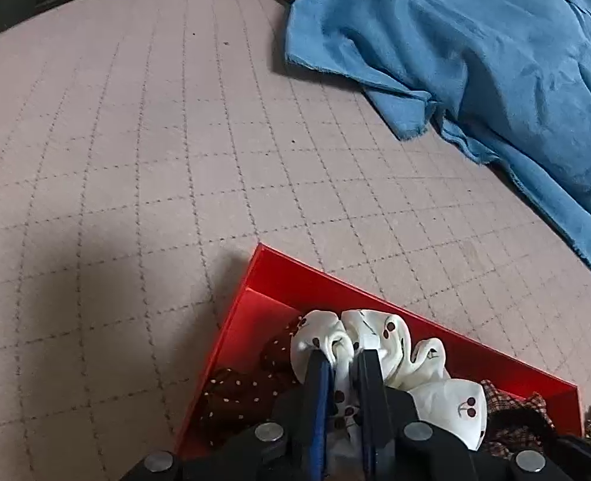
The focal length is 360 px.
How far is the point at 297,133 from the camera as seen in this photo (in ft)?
0.93

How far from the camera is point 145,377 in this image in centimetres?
14.1

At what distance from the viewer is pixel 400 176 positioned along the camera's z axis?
30.1cm

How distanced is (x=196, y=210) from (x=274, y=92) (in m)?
0.16

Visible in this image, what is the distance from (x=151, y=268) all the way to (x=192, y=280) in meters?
0.02

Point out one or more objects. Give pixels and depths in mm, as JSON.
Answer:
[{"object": "dark red dotted scrunchie", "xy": [239, 391], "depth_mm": 120}, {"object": "blue shirt", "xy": [556, 79], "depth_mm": 328}, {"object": "white cherry-print scrunchie", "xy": [398, 356], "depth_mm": 120}]

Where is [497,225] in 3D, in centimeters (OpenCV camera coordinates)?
(20.1, -1.8, 32.0)

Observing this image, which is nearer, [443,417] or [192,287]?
[443,417]

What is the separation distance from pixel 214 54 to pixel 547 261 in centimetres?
41.0

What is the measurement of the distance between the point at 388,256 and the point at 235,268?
0.344 feet

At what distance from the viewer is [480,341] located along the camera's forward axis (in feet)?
0.72

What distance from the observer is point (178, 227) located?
195mm

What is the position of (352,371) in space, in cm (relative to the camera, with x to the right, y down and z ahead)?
(1.8, 4.2, 10.9)

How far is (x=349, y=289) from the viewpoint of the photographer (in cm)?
16.5

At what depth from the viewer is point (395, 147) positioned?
12.86 inches

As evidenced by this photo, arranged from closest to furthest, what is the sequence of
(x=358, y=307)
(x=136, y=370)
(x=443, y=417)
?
(x=443, y=417)
(x=136, y=370)
(x=358, y=307)

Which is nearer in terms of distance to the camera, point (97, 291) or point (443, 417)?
point (443, 417)

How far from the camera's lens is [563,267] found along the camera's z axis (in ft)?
1.08
